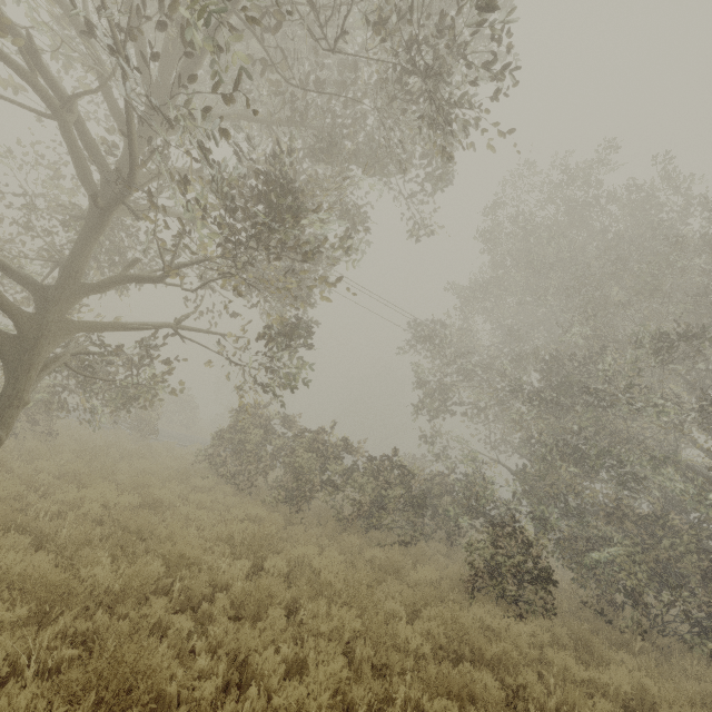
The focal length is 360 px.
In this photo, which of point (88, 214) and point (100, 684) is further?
point (88, 214)

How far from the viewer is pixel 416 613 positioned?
7.32m

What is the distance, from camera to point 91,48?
248 inches

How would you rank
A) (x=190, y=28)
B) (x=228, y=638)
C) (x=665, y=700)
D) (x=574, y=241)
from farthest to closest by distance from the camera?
(x=574, y=241) → (x=665, y=700) → (x=228, y=638) → (x=190, y=28)

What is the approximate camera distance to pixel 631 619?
8.76 metres

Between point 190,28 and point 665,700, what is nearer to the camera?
point 190,28

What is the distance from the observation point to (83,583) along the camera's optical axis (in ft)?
15.2

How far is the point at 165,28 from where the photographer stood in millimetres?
4223

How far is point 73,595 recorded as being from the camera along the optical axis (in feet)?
14.8

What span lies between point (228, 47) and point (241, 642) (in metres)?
6.89

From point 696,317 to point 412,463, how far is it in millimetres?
16605

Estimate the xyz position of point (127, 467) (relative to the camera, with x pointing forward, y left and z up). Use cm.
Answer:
(1124, 722, -353)

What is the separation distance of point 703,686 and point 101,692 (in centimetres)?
1021

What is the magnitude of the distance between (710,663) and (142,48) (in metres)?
17.5

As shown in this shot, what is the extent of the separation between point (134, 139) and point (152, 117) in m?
2.16

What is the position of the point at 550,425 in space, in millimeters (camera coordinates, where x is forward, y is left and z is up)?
(10727, -5849, -2095)

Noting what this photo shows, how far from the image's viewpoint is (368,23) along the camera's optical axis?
423cm

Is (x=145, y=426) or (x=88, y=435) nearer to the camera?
(x=88, y=435)

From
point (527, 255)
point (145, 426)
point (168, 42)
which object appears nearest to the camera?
point (168, 42)

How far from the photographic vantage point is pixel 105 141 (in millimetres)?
7402

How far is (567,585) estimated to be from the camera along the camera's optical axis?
11.5 metres

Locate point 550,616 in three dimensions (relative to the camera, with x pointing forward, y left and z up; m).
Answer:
(8.11, -4.42, -5.94)
